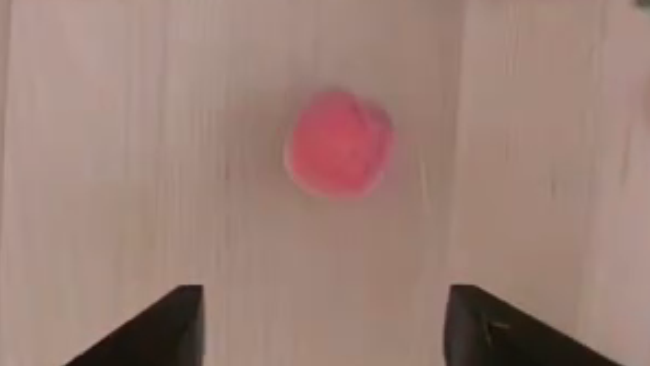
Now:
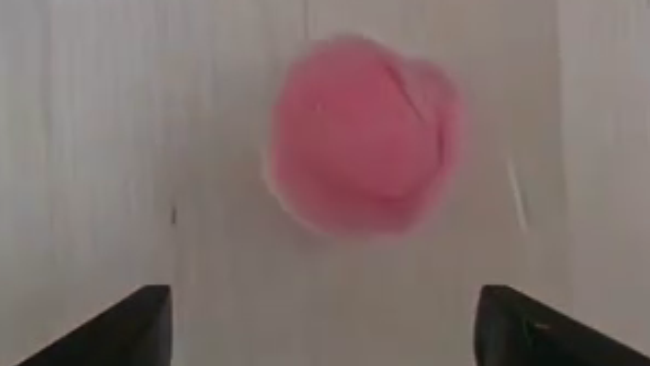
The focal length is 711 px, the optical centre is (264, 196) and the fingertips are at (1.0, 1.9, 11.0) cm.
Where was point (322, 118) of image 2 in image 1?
[318, 134]
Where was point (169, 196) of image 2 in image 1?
[226, 166]
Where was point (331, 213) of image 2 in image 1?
[318, 183]
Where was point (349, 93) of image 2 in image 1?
[333, 122]
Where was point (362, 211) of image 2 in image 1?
[335, 184]
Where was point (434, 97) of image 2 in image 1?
[377, 128]
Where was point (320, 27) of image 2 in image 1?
[320, 73]
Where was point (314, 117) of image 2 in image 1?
[314, 132]
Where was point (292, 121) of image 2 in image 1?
[301, 132]
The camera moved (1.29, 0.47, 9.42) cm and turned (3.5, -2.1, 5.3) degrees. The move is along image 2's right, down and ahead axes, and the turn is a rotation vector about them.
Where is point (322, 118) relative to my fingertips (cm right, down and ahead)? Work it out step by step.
In image 1: (318, 134)
Lens distortion: small
With the camera's turn undone = (318, 134) rotated by (-3.5, 2.1, -5.3) degrees = (340, 171)
Parallax in y = 171 - 118 = 53 px
Pixels from centre = 171 - 196 = -25 px
Depth = (focal length × move down - pixels from centre × move ahead) / parallax = (711 × 0.47 - (-25) × 9.42) / 53 = (334.17 - (-235.5)) / 53 = 569.67 / 53 = 10.7 cm
Right of the camera = (x - centre x) × depth / focal length = (322 - 264) × 10.7 / 711 = 0.9 cm
Down from the camera = (y - centre y) × depth / focal length = (118 - 196) × 10.7 / 711 = -1.2 cm
Offset = (right, down, depth) - fingertips = (0.9, -1.2, 10.7) - (1.0, 1.9, 11.0) = (-0.1, -3.1, -0.3) cm
Would closing now pinch that exact spot? no
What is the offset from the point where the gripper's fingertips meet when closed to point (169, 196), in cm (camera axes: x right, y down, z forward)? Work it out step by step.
In image 1: (226, 166)
Lens distortion: small
With the camera's turn undone = (226, 166) rotated by (-3.5, 2.1, -5.3) degrees = (251, 212)
Parallax in x = 251 - 169 = 82 px
Pixels from centre = 251 - 264 = -13 px
Depth = (focal length × move right - pixels from centre × move ahead) / parallax = (711 × 1.29 - (-13) × 9.42) / 82 = (917.19 - (-122.46)) / 82 = 1039.65 / 82 = 12.7 cm
Right of the camera = (x - centre x) × depth / focal length = (169 - 264) × 12.7 / 711 = -1.7 cm
Down from the camera = (y - centre y) × depth / focal length = (196 - 196) × 12.7 / 711 = 0.0 cm
Offset = (right, down, depth) - fingertips = (-1.7, 0.0, 12.7) - (1.0, 1.9, 11.0) = (-2.7, -1.9, 1.7) cm
Would closing now pinch that exact spot? no
